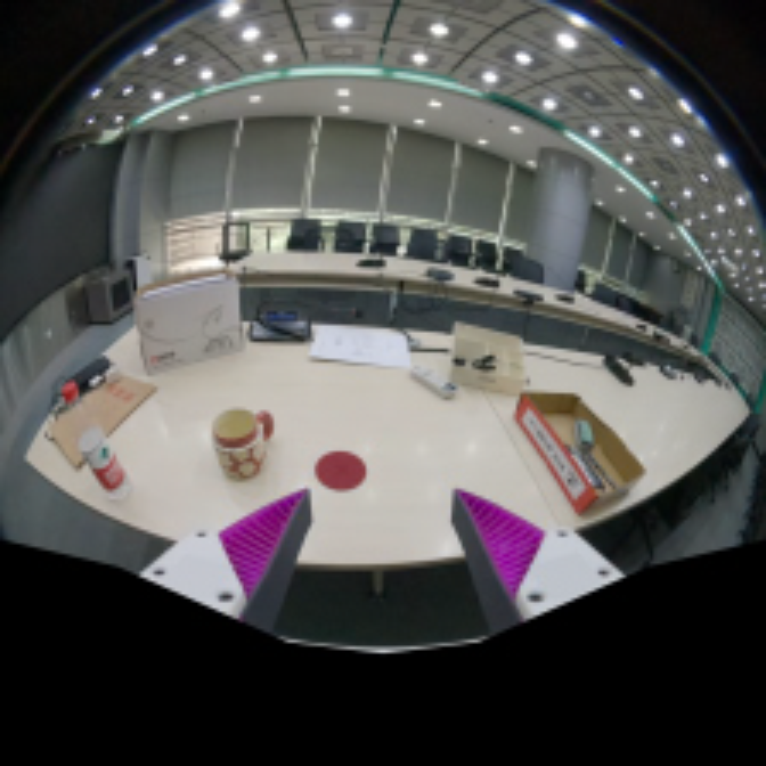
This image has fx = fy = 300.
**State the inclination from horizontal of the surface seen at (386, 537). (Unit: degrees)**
0

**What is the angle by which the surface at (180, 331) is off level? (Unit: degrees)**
89

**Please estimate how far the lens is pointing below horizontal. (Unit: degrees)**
32

